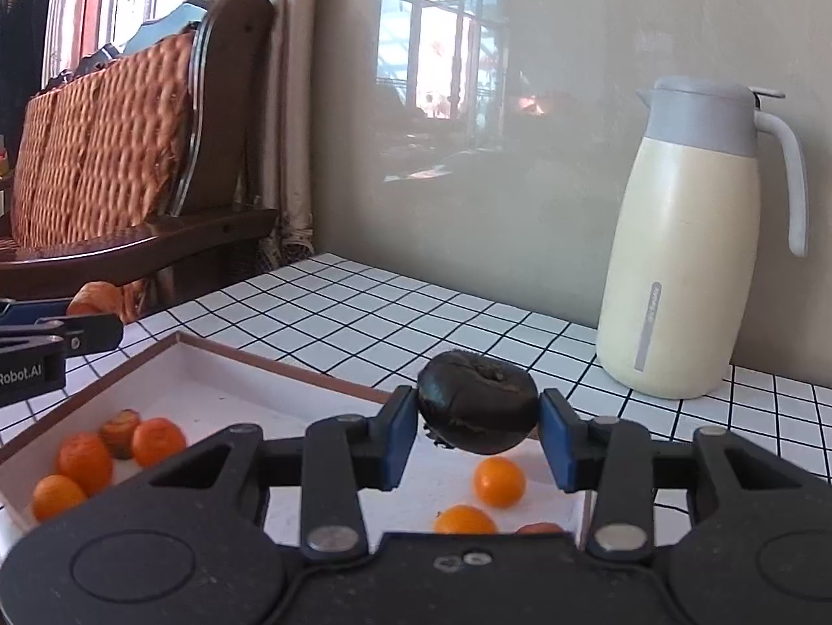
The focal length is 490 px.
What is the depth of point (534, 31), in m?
0.518
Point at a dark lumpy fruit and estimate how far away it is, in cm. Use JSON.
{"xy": [477, 401], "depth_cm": 13.5}
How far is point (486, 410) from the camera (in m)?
0.134
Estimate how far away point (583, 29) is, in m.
0.491
